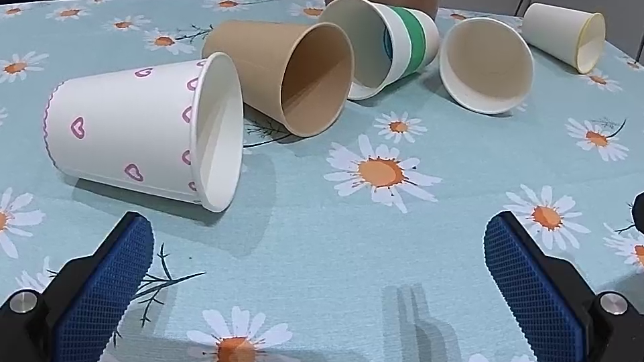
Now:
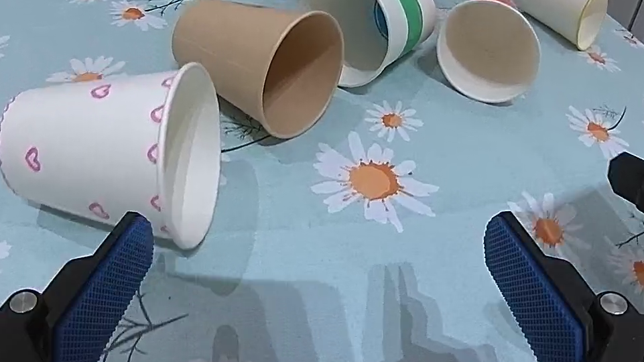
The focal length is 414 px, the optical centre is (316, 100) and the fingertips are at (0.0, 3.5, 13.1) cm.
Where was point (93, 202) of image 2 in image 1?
[130, 163]
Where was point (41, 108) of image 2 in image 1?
[87, 90]
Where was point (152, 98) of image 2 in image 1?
[188, 73]
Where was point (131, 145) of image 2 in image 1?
[168, 112]
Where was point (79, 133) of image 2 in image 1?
[121, 106]
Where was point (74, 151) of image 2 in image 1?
[116, 121]
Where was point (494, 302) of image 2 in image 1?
[493, 290]
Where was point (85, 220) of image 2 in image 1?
[117, 189]
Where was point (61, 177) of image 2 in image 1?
[103, 143]
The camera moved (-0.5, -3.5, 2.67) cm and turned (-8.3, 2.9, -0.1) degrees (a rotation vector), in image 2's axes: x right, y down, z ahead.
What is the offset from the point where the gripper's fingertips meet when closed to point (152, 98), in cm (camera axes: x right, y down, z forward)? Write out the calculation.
In image 1: (188, 73)
Lens distortion: small
With the camera's turn undone = (188, 73) rotated by (8.3, -2.9, 0.1) degrees = (162, 10)
Shift in y = 10 − 98 = -88 px
Pixels from centre = 10 − 100 = -90 px
Depth = (focal length × move down − pixels from centre × move ahead) ÷ shift = (414 × (-3.5) − (-90) × 2.67) ÷ (-88) = (-1449 − (-240.3)) ÷ (-88) = -1208.7 ÷ (-88) = 13.7 cm
Right of the camera ≈ -5.8 cm
Down from the camera ≈ -0.1 cm
From the fingertips = (right, down, depth) − fingertips = (-5.8, -0.1, 13.7) − (0.0, 3.5, 13.1) = (-5.8, -3.6, 0.6) cm
Would closing now pinch that exact spot? no
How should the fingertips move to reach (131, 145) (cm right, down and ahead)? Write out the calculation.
In image 1: (168, 112)
Lens distortion: noticeable, but triangulation still works here
With the camera's turn undone = (168, 112) rotated by (8.3, -2.9, 0.1) degrees = (143, 51)
Shift in y = 51 − 145 = -94 px
Pixels from centre = 51 − 100 = -49 px
Depth = (focal length × move down − pixels from centre × move ahead) ÷ shift = (414 × (-3.5) − (-49) × 2.67) ÷ (-94) = (-1449 − (-130.83)) ÷ (-94) = -1318.17 ÷ (-94) = 14.0 cm
Right of the camera ≈ -6.7 cm
Down from the camera ≈ 1.6 cm
From the fingertips = (right, down, depth) − fingertips = (-6.7, 1.6, 14.0) − (0.0, 3.5, 13.1) = (-6.7, -1.9, 0.9) cm
Would closing now pinch that exact spot? no
